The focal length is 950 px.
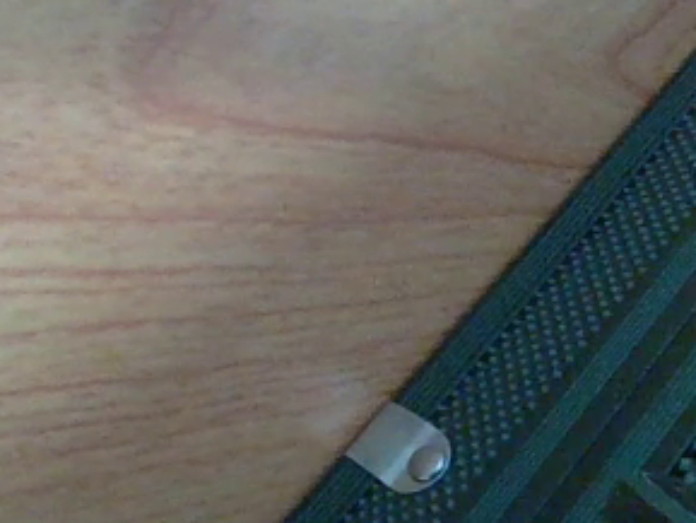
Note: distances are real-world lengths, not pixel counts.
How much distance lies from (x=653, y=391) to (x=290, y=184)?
5.5 centimetres

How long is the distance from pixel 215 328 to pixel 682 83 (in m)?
0.10

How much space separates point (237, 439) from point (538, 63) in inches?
2.96

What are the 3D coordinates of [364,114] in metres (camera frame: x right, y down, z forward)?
(0.002, -0.021, 0.133)

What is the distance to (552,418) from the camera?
13.7cm

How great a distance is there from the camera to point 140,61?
108mm

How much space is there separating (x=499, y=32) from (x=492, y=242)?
0.109ft

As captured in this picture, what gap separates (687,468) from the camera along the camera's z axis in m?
0.13

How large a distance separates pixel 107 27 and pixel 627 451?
8.5 cm

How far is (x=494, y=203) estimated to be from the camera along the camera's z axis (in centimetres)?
15.6

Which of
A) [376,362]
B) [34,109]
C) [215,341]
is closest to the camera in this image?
[34,109]

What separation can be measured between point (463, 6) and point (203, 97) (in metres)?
0.05

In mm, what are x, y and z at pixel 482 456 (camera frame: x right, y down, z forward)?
(18, 26, 136)

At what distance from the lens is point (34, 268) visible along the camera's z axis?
106 millimetres

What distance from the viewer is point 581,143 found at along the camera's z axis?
16.6 centimetres

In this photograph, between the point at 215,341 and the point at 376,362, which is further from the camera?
the point at 376,362

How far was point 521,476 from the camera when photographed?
0.435ft

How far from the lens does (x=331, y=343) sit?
14.0cm

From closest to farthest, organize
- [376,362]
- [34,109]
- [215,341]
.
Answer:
[34,109]
[215,341]
[376,362]

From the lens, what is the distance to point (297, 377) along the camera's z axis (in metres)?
0.14

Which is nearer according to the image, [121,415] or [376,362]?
[121,415]

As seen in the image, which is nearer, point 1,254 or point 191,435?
point 1,254

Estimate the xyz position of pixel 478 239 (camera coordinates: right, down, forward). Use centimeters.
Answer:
(2.0, -0.4, 15.5)
